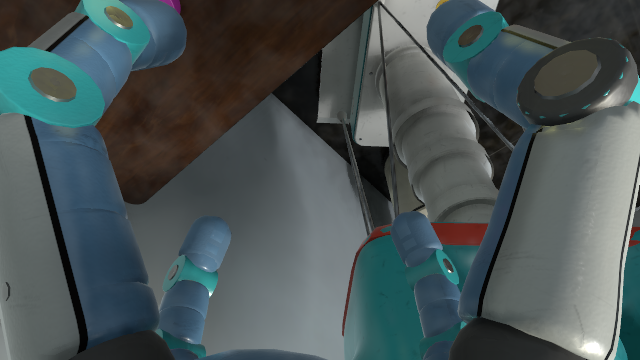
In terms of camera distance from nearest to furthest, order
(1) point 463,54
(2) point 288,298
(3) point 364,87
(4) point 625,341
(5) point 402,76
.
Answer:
1. (1) point 463,54
2. (4) point 625,341
3. (2) point 288,298
4. (5) point 402,76
5. (3) point 364,87

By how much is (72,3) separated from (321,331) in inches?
28.45

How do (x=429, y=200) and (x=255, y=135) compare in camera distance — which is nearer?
(x=429, y=200)

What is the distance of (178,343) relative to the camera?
114mm

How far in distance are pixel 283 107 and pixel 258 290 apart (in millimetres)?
715

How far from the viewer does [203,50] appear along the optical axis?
432 millimetres

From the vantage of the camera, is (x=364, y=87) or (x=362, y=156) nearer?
(x=364, y=87)

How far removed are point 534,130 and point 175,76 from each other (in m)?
0.454

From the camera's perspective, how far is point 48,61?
59 millimetres

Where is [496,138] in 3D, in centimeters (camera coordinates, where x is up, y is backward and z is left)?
(15.3, -145.0, -65.1)

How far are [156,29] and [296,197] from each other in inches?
38.72

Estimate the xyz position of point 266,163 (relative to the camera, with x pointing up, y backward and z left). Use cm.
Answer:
(4.4, -103.9, 14.1)

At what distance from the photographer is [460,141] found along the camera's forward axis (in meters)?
0.679

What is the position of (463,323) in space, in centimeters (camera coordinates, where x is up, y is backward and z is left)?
(-4.3, -11.8, -4.3)

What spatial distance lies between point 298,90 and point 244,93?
0.853 m

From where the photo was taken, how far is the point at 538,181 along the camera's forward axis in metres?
0.051

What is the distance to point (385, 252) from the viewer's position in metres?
0.424

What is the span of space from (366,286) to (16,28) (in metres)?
0.454

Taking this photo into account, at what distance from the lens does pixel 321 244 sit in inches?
40.88

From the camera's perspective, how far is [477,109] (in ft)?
2.054

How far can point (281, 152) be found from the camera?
1.136 m

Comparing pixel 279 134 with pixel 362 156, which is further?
pixel 362 156

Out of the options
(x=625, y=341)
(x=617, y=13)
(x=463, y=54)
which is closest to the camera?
(x=463, y=54)
